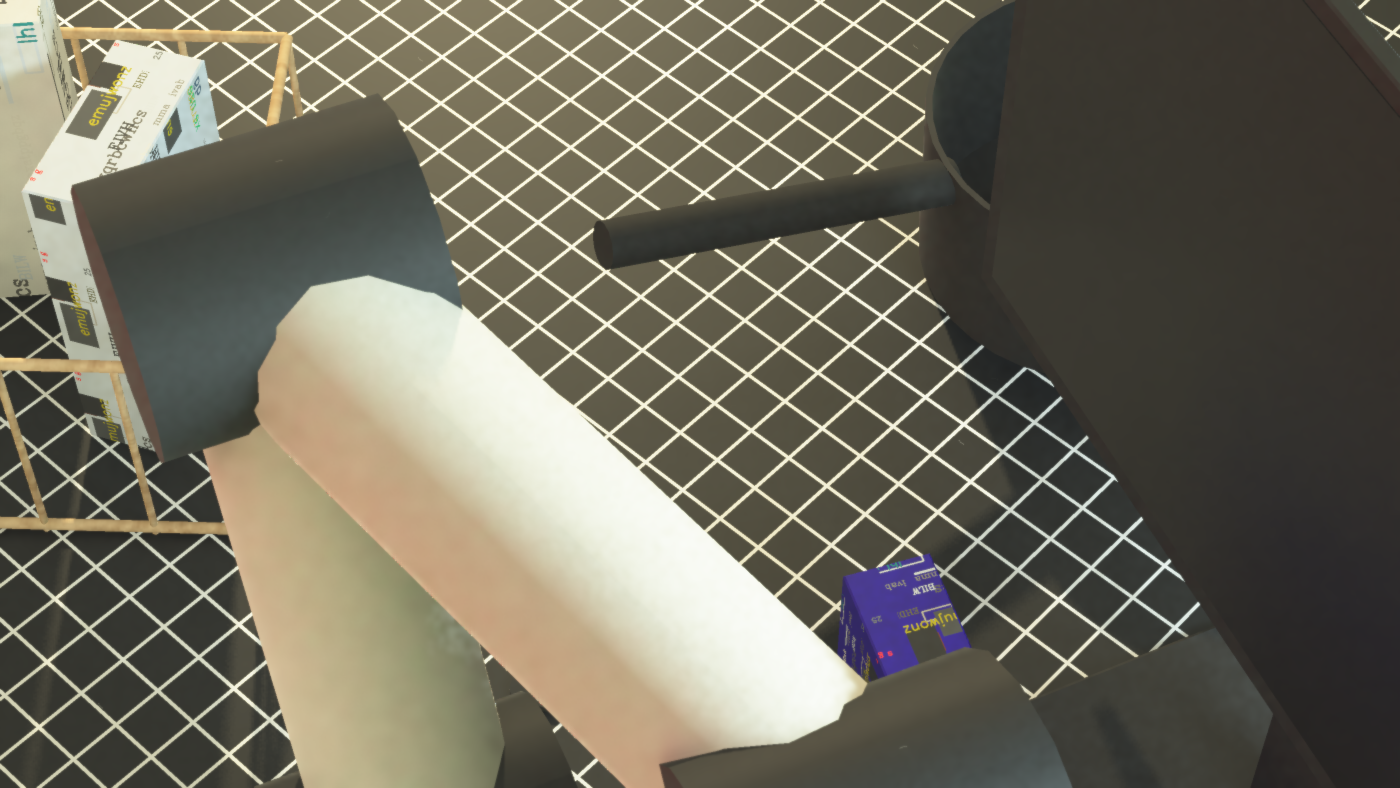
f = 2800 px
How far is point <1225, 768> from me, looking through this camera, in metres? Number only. 1.17
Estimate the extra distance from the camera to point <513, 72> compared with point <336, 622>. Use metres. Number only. 0.52
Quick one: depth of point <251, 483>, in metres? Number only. 0.90
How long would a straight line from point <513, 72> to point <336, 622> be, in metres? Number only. 0.57
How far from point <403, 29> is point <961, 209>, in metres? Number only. 0.34
